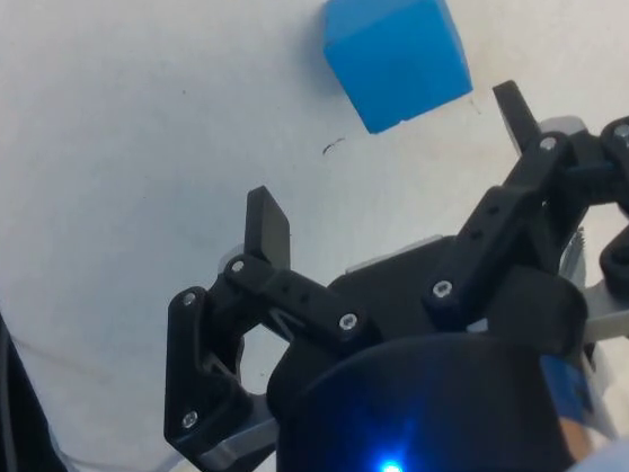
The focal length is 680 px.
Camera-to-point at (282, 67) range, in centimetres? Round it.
35
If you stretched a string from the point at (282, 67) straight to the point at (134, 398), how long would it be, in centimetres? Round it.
32
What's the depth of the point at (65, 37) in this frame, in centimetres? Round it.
35
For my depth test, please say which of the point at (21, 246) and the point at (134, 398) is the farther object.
point at (134, 398)
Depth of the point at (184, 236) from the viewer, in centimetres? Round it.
43
